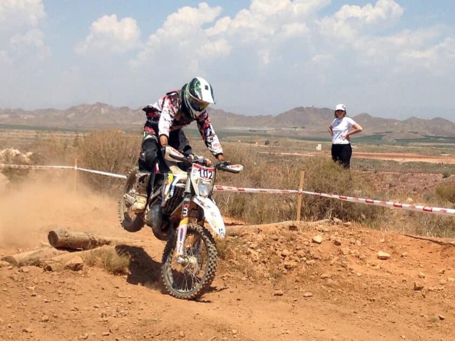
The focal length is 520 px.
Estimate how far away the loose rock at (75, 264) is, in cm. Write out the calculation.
Endpoints: (65, 264), (84, 264)
Real size ≈ 22.6 cm
Size in pixels = 84 - 65 = 19 px
Depth = focal length * real size / size in pixels = 520 * 22.6 / 19 = 618.5 cm
